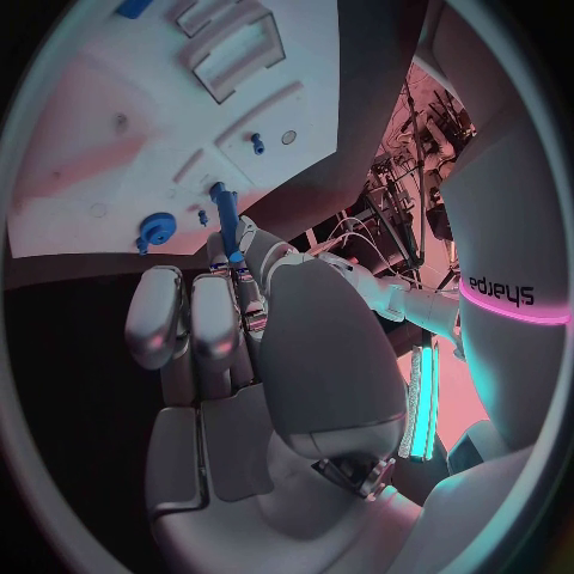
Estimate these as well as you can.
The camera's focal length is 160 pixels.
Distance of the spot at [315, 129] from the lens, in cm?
19.3

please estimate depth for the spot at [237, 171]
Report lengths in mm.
205

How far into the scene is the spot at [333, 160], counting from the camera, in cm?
29.4

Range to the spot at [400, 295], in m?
0.420

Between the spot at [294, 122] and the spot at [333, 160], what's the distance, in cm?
16.3

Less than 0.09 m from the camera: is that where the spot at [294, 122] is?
nope

